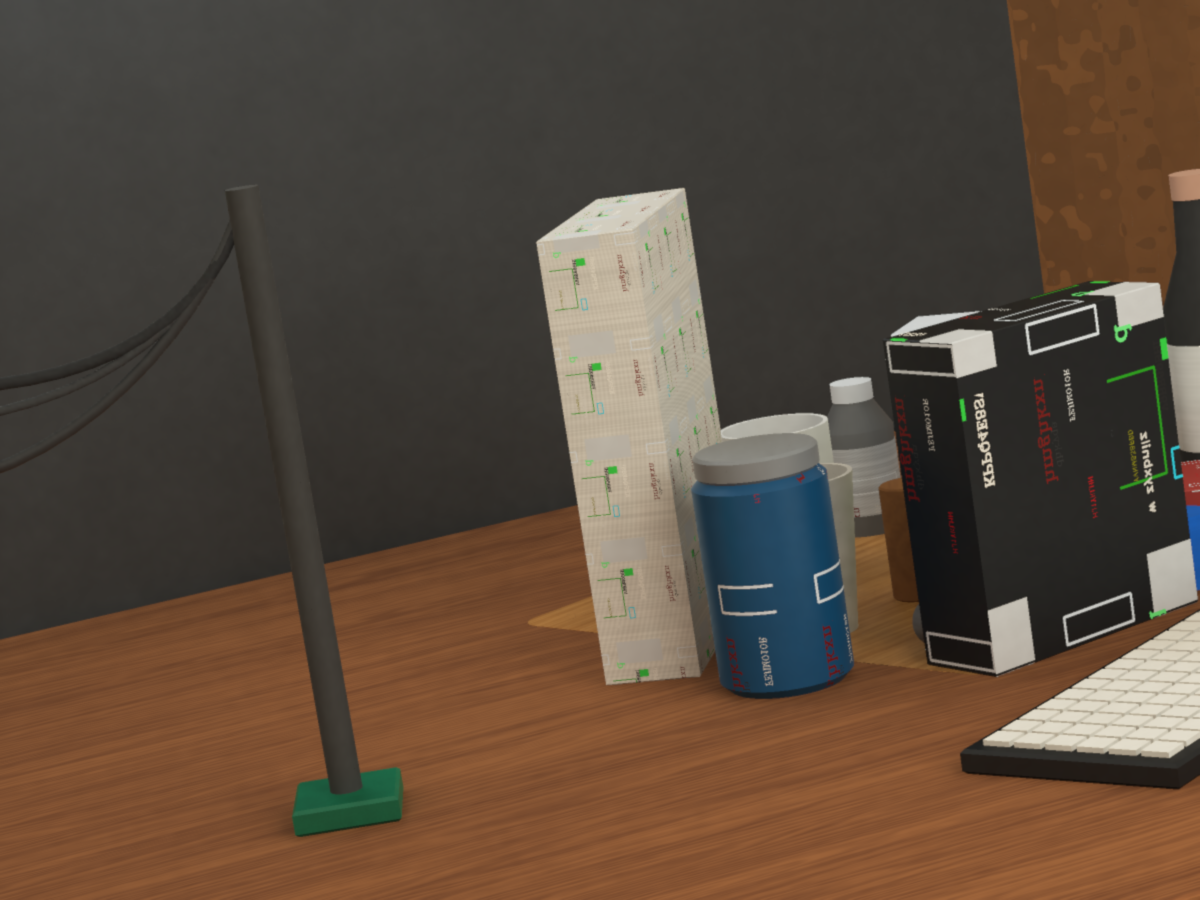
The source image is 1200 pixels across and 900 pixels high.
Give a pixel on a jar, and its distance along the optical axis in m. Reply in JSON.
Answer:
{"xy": [771, 566], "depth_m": 1.861}

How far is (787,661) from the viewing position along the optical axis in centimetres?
187.1

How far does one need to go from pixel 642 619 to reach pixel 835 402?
0.37 meters

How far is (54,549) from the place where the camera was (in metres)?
2.39

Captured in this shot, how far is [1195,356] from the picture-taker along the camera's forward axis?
2166 millimetres

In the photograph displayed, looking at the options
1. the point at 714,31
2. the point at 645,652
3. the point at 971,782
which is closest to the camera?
the point at 971,782

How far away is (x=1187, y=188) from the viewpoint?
7.073 ft

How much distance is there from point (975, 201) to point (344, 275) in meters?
0.56

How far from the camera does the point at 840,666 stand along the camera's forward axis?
1887 millimetres

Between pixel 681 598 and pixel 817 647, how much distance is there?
0.11 metres

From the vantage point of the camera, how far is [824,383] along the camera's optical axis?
261.6cm

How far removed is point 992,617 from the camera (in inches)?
72.79

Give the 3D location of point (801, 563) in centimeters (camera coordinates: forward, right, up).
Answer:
(186.4, 11.9, -6.7)

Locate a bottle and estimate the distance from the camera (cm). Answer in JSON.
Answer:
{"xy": [863, 448], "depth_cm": 225.0}

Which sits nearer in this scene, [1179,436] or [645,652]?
[645,652]

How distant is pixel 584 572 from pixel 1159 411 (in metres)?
0.52

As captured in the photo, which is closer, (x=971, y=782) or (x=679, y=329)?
(x=971, y=782)

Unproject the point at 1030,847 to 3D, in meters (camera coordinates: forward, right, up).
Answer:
(1.550, 0.212, -0.196)

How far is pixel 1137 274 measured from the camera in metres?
5.40
